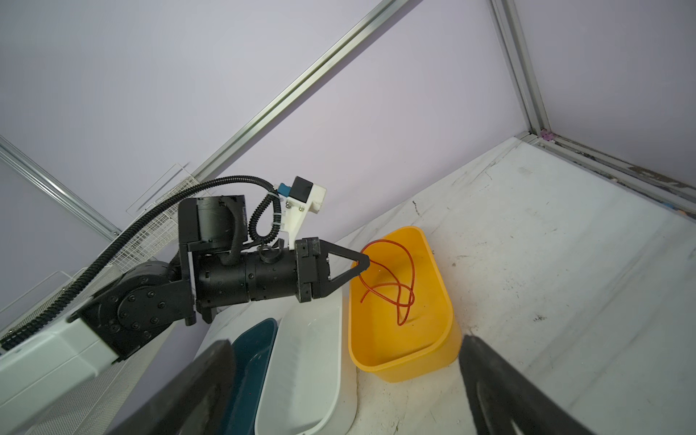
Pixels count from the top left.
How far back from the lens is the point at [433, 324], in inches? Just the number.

14.9

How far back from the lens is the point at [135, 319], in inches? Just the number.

8.6

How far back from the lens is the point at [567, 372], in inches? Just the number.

10.1

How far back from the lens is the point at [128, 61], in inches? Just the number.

22.4

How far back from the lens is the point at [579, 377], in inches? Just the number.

9.8

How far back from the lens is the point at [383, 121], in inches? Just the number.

24.2

